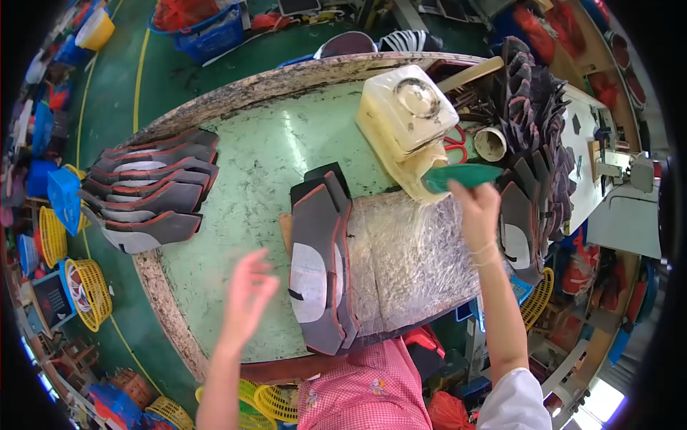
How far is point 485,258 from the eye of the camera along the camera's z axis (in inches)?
10.22

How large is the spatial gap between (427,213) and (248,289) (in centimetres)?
31.9

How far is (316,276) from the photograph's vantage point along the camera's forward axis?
33.3cm

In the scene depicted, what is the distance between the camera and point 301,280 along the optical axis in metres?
0.331

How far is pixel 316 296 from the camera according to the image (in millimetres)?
331

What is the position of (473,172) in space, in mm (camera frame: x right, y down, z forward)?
(192, -57, 265)

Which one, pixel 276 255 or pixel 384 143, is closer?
pixel 384 143

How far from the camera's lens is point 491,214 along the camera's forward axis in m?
0.256

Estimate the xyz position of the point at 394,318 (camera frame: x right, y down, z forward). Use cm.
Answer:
(11.3, 20.6, 38.8)

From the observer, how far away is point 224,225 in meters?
0.374

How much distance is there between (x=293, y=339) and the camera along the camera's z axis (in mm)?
408

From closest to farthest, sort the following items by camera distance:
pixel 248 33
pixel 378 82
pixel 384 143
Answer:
pixel 378 82
pixel 384 143
pixel 248 33

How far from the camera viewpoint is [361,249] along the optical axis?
1.214 feet

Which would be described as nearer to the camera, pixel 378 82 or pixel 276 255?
pixel 378 82

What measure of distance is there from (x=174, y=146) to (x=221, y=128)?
10.3 centimetres

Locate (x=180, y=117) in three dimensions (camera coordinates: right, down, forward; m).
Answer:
(-0.267, -0.164, 0.287)

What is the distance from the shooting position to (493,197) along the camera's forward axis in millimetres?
254

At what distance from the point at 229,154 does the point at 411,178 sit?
321 millimetres

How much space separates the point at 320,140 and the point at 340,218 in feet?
0.472

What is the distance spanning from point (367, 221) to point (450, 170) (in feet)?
0.518

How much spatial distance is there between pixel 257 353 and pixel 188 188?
37.2 centimetres

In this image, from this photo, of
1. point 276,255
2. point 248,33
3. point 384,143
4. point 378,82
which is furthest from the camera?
point 248,33
